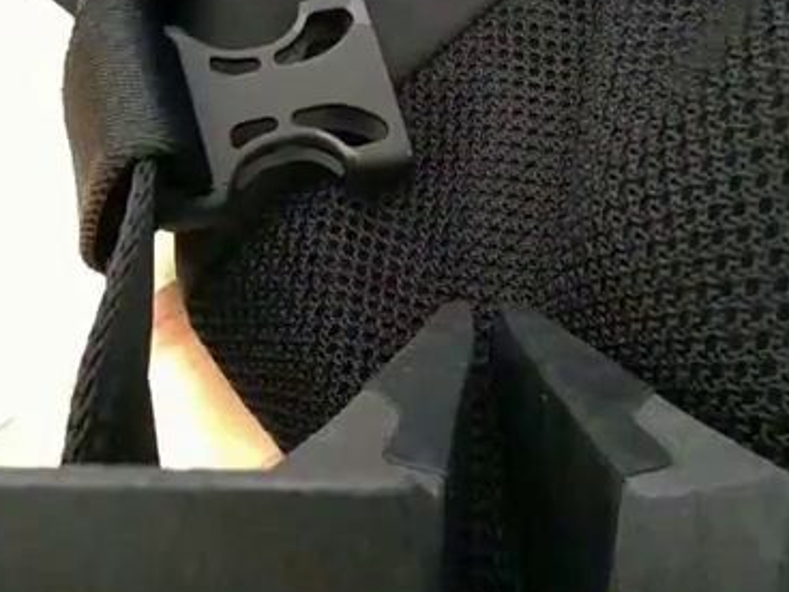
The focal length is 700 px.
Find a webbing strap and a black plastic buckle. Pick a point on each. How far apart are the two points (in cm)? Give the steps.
Webbing strap: at (116, 198), depth ≈ 9.4 cm
Black plastic buckle: at (284, 101), depth ≈ 10.9 cm
Offset across the image ≈ 2.5 cm
Depth offset = 10.9 - 9.4 = 1.5 cm
Total distance = √(offset across the image² + depth offset²) = √(2.5² + 1.5²) = 2.9 cm
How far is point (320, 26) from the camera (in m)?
0.116
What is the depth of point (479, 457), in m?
0.095
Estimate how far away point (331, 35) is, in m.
0.117
